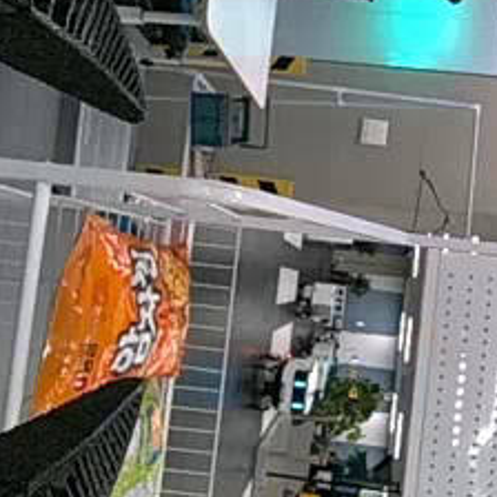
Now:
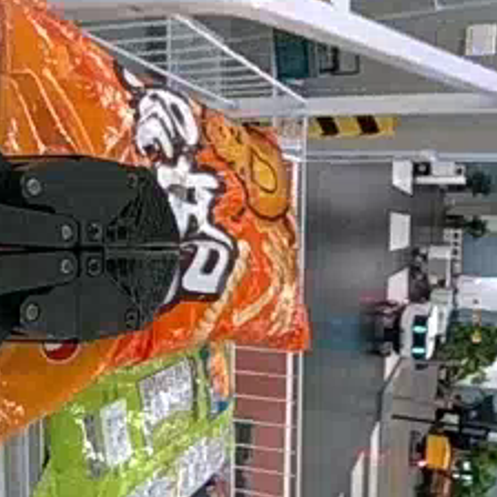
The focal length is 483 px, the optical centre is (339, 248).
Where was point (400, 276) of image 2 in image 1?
[284, 330]
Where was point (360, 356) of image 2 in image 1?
[238, 410]
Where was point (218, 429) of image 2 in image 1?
[150, 475]
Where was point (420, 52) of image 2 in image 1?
[332, 218]
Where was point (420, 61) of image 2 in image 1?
[332, 224]
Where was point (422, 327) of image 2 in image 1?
[302, 382]
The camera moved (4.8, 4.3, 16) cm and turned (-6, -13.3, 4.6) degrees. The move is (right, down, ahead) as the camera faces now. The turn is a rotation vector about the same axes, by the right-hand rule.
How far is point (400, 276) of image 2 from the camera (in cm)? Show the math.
Same point in image 1: (284, 330)
Lens distortion: small
Corrected for the turn = (284, 330) rotated by (6, 13.3, -4.6) degrees = (401, 278)
Parallax in y = 278 - 276 = 2 px, too small to triangulate
Depth: about 787.5 cm
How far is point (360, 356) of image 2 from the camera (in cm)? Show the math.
Same point in image 1: (238, 410)
Lens distortion: small
Corrected for the turn = (238, 410) rotated by (6, 13.3, -4.6) degrees = (363, 356)
Parallax in x = 363 - 360 = 3 px, too small to triangulate
Depth: about 588.0 cm
